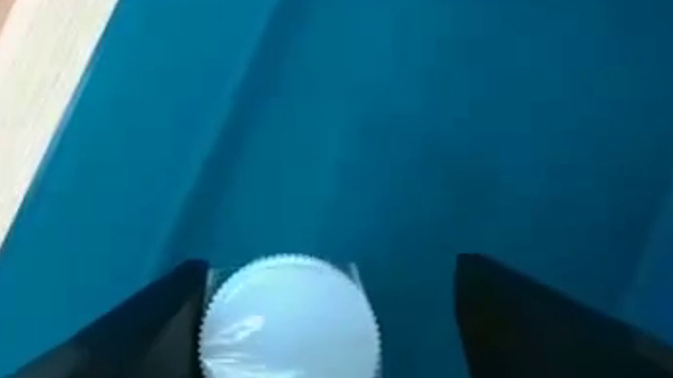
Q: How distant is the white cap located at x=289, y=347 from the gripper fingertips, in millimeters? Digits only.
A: 22
